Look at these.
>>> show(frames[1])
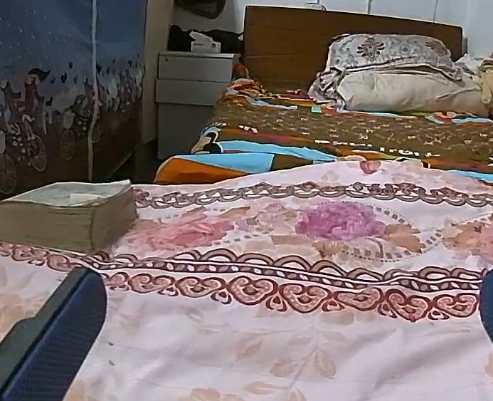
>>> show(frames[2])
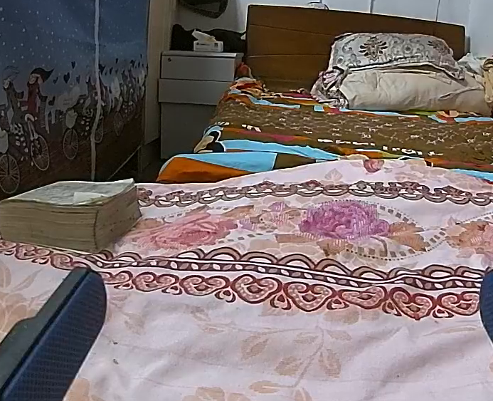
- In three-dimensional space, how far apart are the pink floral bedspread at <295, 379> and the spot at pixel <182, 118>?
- About 2166 millimetres.
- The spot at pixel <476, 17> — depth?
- Its depth is about 2306 millimetres.
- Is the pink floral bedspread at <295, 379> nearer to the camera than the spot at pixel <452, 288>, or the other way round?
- The pink floral bedspread at <295, 379> is in front.
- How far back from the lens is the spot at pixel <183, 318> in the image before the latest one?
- The camera is 223 millimetres from the spot at pixel <183, 318> in the image before the latest one.
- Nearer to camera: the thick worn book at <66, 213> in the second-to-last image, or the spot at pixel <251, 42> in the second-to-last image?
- The thick worn book at <66, 213> in the second-to-last image is closer.
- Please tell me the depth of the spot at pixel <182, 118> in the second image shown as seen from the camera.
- 2258 millimetres.
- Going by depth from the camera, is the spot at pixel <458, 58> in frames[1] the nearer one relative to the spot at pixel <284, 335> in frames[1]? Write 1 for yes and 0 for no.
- 0
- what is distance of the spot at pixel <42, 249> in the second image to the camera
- Depth: 283 millimetres.
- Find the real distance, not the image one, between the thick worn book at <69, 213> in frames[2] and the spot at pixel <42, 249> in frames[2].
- Approximately 33 millimetres.
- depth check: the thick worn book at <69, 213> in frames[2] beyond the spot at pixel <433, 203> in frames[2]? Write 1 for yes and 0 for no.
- 0
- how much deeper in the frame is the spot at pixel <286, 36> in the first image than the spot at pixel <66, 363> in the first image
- Approximately 2360 millimetres.
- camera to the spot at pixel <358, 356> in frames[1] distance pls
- About 193 millimetres from the camera.
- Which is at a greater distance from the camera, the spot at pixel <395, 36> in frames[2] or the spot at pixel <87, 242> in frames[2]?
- The spot at pixel <395, 36> in frames[2] lies farther out.
